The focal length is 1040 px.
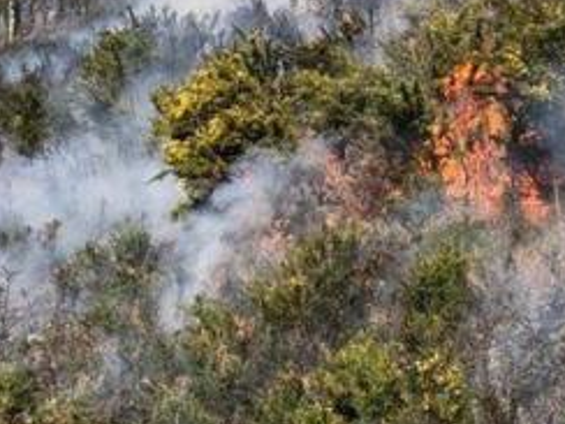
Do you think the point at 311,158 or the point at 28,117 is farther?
the point at 28,117

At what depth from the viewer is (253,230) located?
468 inches

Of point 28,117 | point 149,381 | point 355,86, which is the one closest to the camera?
point 149,381

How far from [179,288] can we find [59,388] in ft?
5.83

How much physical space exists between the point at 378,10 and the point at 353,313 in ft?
27.6

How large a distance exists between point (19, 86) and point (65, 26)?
56.7ft

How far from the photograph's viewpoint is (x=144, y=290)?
1108 centimetres

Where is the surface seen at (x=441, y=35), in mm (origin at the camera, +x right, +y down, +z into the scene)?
(1795, -1992, 11599)

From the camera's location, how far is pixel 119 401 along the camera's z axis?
929cm

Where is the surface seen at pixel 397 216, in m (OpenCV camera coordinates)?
(1.21, 0.04, 10.90)

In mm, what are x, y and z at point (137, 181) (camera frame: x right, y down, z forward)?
(-2044, -434, 14786)

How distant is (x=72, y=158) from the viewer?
54.2 feet

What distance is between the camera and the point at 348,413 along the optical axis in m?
6.88

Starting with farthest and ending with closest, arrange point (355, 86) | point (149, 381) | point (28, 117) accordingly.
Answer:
1. point (28, 117)
2. point (355, 86)
3. point (149, 381)

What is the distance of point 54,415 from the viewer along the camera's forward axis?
9629 mm

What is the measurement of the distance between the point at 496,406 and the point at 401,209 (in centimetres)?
450

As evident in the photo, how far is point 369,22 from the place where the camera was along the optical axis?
15423mm

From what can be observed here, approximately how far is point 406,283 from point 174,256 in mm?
4355

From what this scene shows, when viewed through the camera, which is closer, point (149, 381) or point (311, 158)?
point (149, 381)

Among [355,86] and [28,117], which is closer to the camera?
[355,86]

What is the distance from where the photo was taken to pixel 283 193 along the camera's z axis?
12.2 metres

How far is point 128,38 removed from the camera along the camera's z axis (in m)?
18.6

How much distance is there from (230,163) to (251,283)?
3.76m
